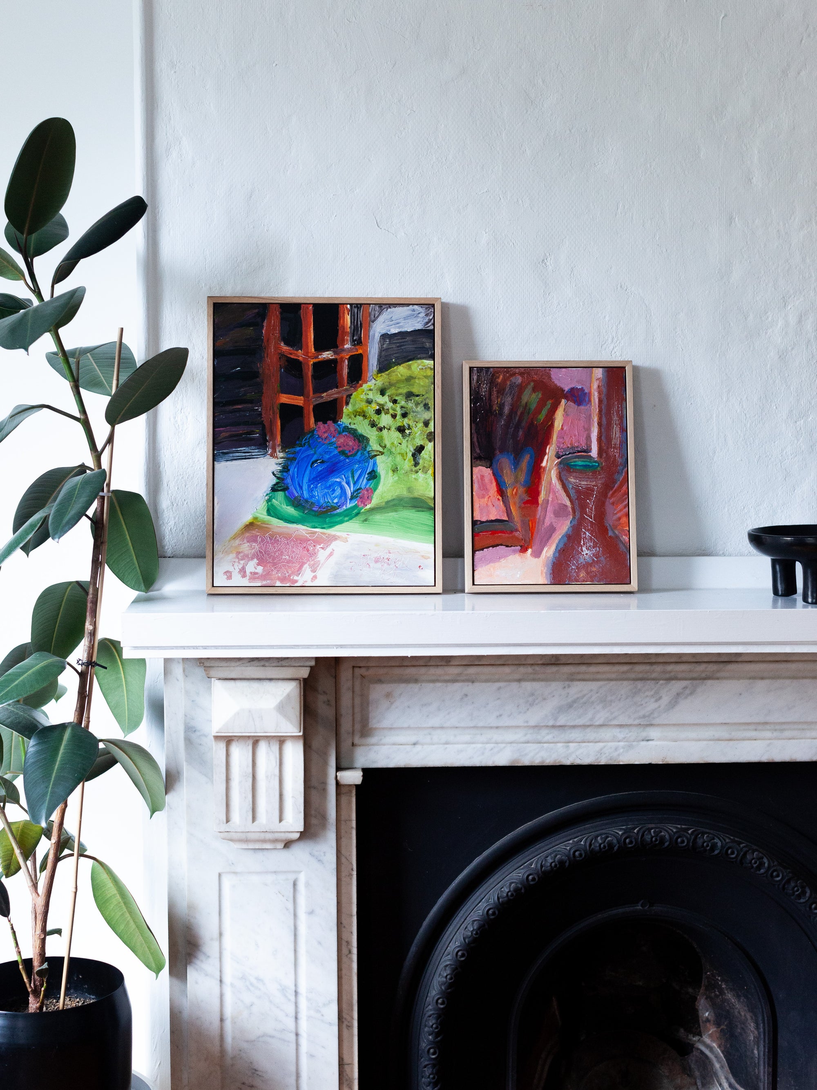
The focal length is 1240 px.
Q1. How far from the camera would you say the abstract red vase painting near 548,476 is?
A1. 220.8 cm

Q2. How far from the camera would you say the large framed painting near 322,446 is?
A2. 217.7 cm

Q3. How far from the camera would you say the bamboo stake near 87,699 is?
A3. 205.1 cm

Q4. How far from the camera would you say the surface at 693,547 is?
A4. 227.5 cm

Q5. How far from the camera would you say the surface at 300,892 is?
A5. 213.4 cm

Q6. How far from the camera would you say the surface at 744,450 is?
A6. 227.8 cm

